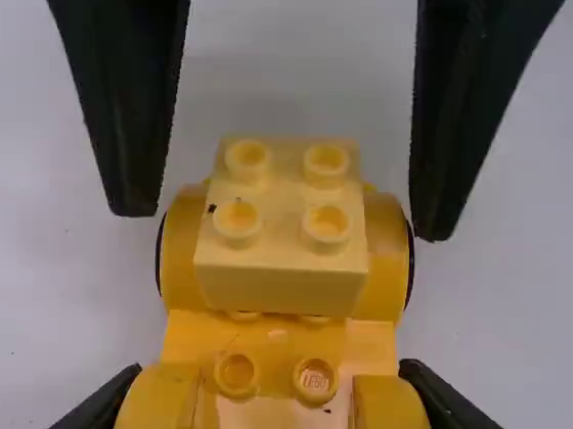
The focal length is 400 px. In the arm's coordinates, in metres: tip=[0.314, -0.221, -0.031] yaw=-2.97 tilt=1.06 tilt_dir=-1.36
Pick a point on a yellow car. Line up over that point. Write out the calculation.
Yellow car: at (282, 343)
Going straight down, the gripper lands at: (272, 384)
Gap right in the image ≈ 0.003 m
Gap up in the image ≈ 0.005 m
Image right, in the arm's axes = (cos(yaw), sin(yaw)) = (cos(-2.97), sin(-2.97)) = (-0.985, -0.171)
Image up, in the arm's axes = (-sin(yaw), cos(yaw)) = (0.171, -0.985)
Move = gap right · image right + gap up · image up = 0.003 · (-0.985, -0.171) + 0.005 · (0.171, -0.985) = (-0.002, -0.005) m
New position = tip + move = (0.314, -0.221) + (-0.002, -0.005) = (0.312, -0.226) m
Length of the move = √((-0.002)² + (-0.005)²) = 0.005 m
Lined up before moving (within 0.02 m)? 0.005 < 0.02, so yes
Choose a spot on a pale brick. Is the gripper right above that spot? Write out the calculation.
Pale brick: at (282, 282)
Going straight down, the gripper lands at: (272, 384)
Gap right in the image ≈ 0.004 m
Gap up in the image ≈ 0.011 m
Image right, in the arm's axes = (cos(yaw), sin(yaw)) = (cos(-2.97), sin(-2.97)) = (-0.985, -0.171)
Image up, in the arm's axes = (-sin(yaw), cos(yaw)) = (0.171, -0.985)
Move = gap right · image right + gap up · image up = 0.004 · (-0.985, -0.171) + 0.011 · (0.171, -0.985) = (-0.002, -0.012) m
New position = tip + move = (0.314, -0.221) + (-0.002, -0.012) = (0.312, -0.233) m
Length of the move = √((-0.002)² + (-0.012)²) = 0.012 m
Lined up (within 0.02 m)? 0.012 < 0.02, so yes
